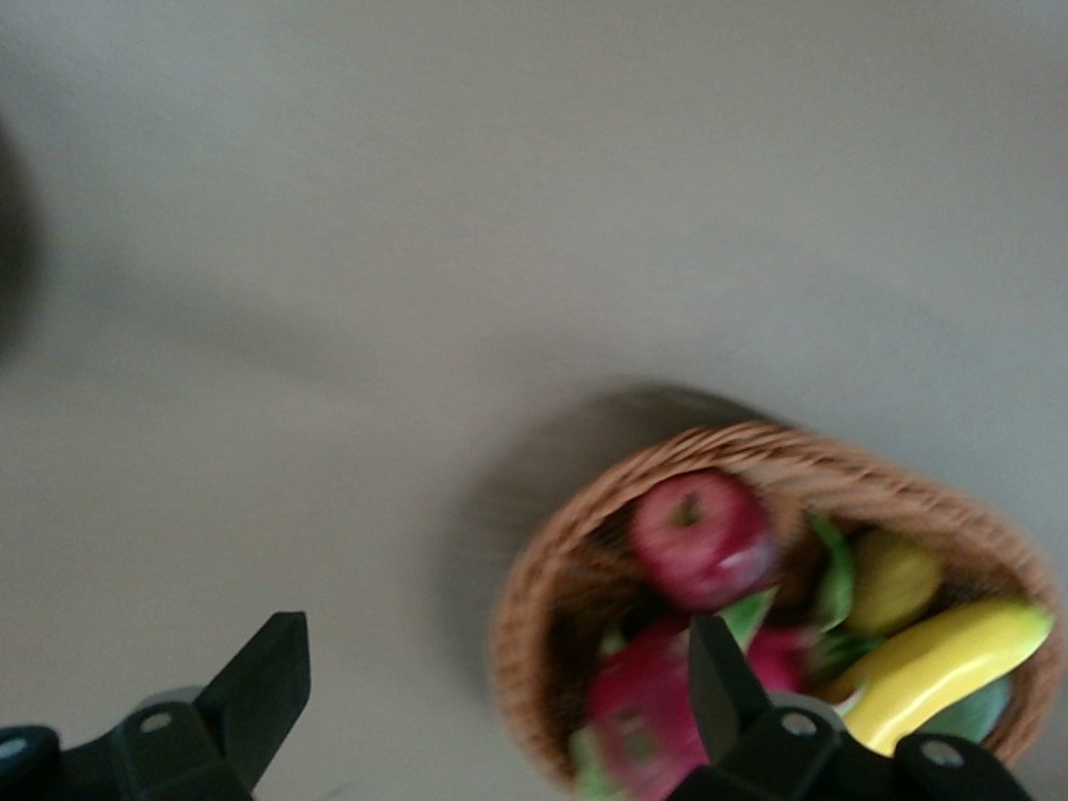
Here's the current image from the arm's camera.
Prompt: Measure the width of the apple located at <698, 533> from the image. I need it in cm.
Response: 6.6 cm.

